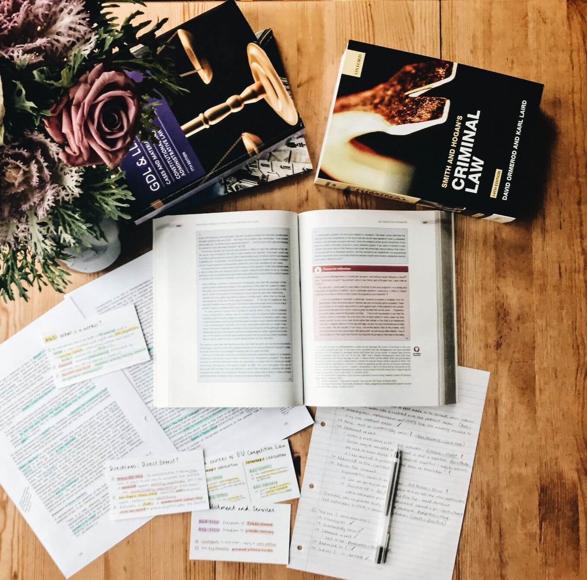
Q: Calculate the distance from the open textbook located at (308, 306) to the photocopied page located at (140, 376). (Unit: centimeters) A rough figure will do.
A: approx. 23 centimeters
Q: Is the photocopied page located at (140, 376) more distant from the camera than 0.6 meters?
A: yes
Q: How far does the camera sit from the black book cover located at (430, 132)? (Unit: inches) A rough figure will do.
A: approx. 36 inches
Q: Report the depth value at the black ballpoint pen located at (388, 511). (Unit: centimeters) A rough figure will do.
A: approx. 97 centimeters
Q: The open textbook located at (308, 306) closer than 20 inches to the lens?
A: no
